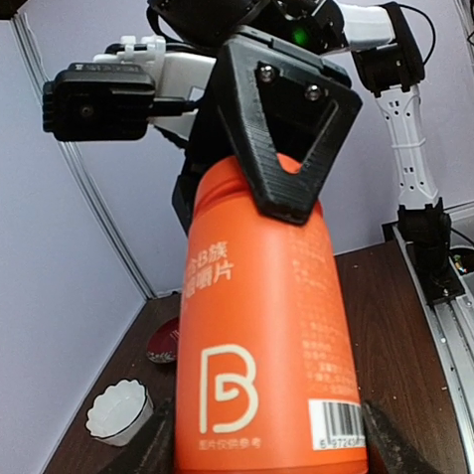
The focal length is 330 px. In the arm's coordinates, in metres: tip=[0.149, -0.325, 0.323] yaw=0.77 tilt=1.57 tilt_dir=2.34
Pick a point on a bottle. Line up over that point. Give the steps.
Bottle: at (267, 398)
Spot straight below the gripper: (270, 419)
Offset right in the image: about 0.012 m
Offset up in the image: about -0.017 m, ignoring height (the point only appears above the landing spot because of the viewpoint)
Image right, in the arm's axes = (cos(yaw), sin(yaw)) = (cos(0.77), sin(0.77)) = (0.718, 0.696)
Image up, in the arm's axes = (-sin(yaw), cos(yaw)) = (-0.696, 0.718)
Move = offset right * image right + offset up * image up = 0.012 * (0.718, 0.696) + (-0.017) * (-0.696, 0.718) = (0.020, -0.004) m
New position = tip + move = (0.149, -0.325) + (0.020, -0.004) = (0.169, -0.329) m
Distance to move = sqrt(0.020^2 + (-0.004)^2) = 0.02040 m
Already lined up (within 0.02 m)? 0.02040 >= 0.02, so no
